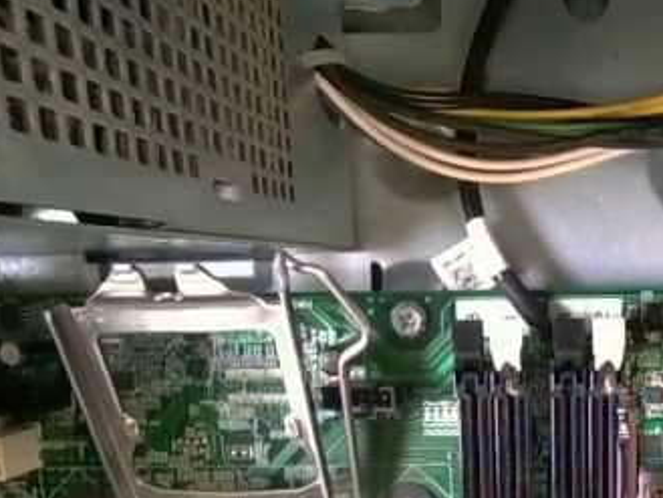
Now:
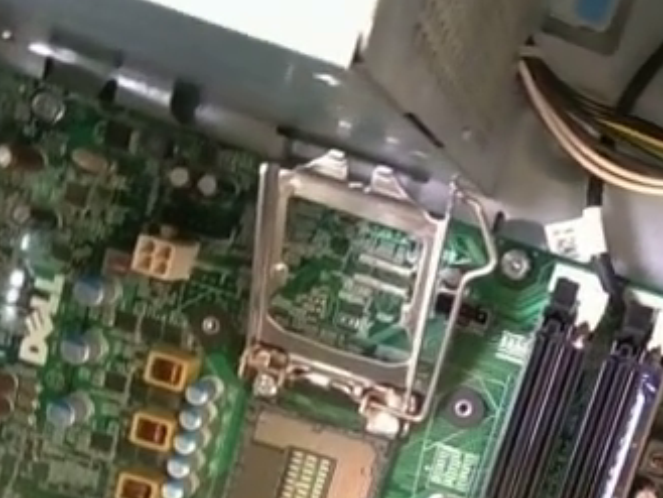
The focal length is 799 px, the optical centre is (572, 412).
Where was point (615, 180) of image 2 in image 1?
[490, 177]
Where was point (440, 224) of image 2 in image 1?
[278, 309]
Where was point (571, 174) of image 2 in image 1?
[438, 189]
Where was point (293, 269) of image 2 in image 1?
[154, 414]
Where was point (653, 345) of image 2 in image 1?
[601, 362]
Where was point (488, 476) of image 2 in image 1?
out of view
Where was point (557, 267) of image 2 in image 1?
[458, 305]
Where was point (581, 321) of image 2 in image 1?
[501, 364]
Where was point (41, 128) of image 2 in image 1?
out of view
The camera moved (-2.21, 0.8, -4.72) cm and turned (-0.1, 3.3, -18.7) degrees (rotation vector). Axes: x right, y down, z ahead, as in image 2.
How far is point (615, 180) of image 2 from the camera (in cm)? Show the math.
In image 1: (490, 177)
Lens distortion: small
Without the rotation = (490, 177) rotated by (0.1, -3.3, 18.7) degrees = (525, 153)
Shift in x = 525 - 615 = -90 px
Pixels from centre = 525 - 572 = -47 px
Depth = (focal length * move right - pixels from centre * move ahead) / shift = (799 * (-2.21) - (-47) * (-4.72)) / (-90) = (-1765.79 - 221.84) / (-90) = -1987.63 / (-90) = 22.1 cm
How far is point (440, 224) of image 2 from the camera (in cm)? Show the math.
In image 1: (278, 309)
Lens distortion: small
Without the rotation = (278, 309) rotated by (0.1, -3.3, 18.7) degrees = (276, 207)
Shift in x = 276 - 440 = -164 px
Pixels from centre = 276 - 572 = -296 px
Depth = (focal length * move right - pixels from centre * move ahead) / shift = (799 * (-2.21) - (-296) * (-4.72)) / (-164) = (-1765.79 - 1397.12) / (-164) = -3162.91 / (-164) = 19.3 cm
